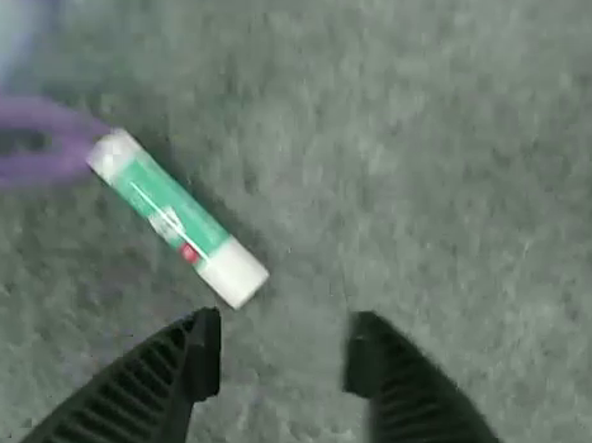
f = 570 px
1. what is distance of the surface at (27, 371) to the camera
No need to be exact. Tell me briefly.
Estimated at 9 inches.
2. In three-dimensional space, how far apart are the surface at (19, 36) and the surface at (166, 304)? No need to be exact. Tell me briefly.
~5 inches
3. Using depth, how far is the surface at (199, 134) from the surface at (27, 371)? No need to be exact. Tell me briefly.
roughly 5 inches
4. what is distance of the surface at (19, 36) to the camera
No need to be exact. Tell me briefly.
The camera is 9 inches from the surface at (19, 36).
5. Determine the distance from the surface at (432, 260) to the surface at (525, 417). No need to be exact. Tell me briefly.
The distance is about 3 inches.
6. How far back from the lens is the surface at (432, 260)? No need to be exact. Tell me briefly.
Somewhere near 9 inches.
